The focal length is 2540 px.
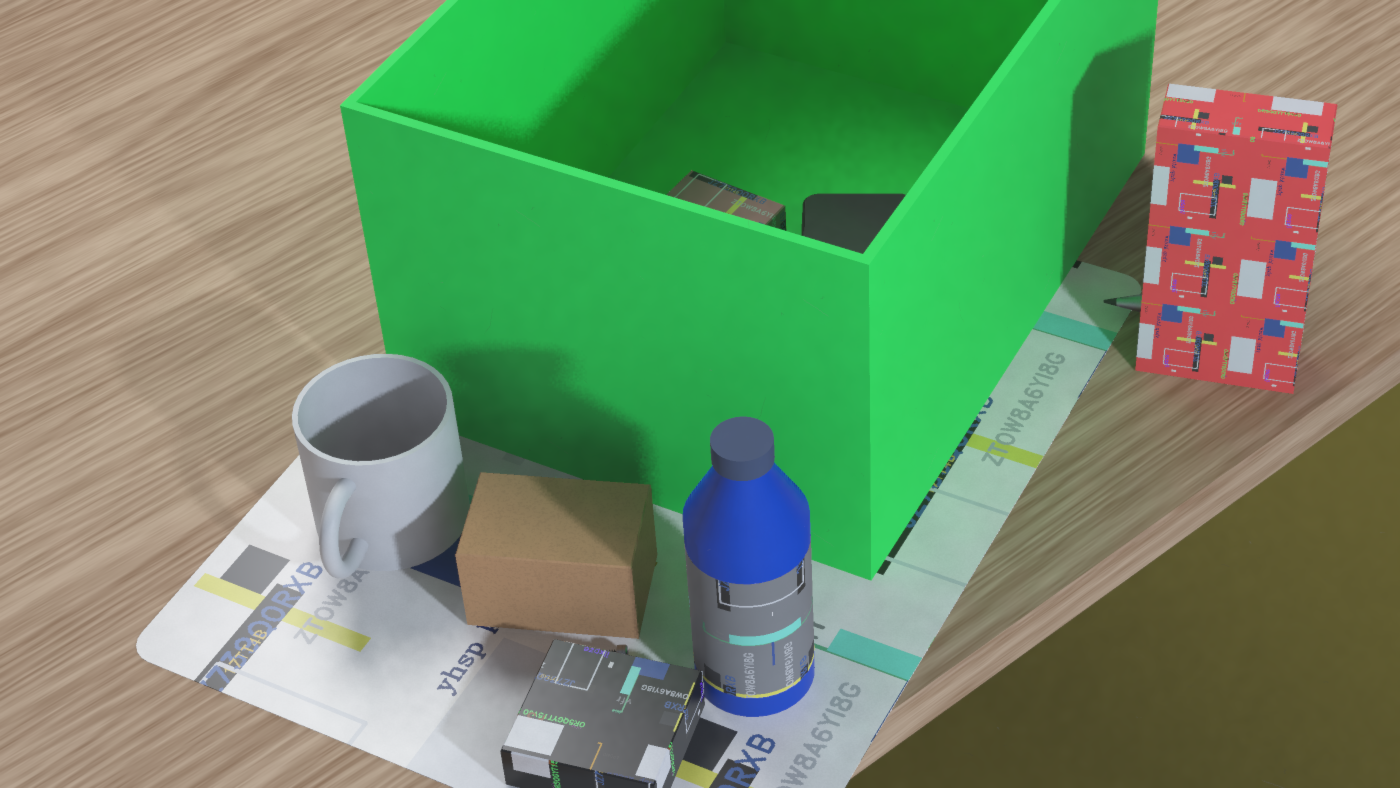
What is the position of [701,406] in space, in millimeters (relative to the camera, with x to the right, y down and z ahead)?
(1, 6, 1316)

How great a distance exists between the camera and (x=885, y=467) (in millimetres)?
1304

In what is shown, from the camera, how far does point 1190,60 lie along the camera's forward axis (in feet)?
5.442

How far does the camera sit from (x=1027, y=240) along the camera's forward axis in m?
1.414

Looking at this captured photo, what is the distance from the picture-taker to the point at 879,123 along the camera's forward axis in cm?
162.1

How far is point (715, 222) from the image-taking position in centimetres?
122.2

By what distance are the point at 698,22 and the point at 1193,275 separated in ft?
1.359

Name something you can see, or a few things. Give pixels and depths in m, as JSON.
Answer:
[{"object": "mug", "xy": [391, 492], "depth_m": 1.324}]

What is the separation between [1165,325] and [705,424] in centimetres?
27.9

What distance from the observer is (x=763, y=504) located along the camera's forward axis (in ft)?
3.913

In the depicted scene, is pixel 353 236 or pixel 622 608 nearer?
pixel 622 608

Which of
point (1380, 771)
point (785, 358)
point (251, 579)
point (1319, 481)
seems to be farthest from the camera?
point (1319, 481)

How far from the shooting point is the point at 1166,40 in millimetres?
1676

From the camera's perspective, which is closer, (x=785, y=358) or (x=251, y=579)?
(x=785, y=358)

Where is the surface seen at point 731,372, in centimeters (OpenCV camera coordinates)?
(1.6, -1.1, 128.7)

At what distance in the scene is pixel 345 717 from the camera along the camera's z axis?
129.1cm

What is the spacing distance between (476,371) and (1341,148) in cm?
57.6

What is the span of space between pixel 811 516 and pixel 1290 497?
50.70 inches
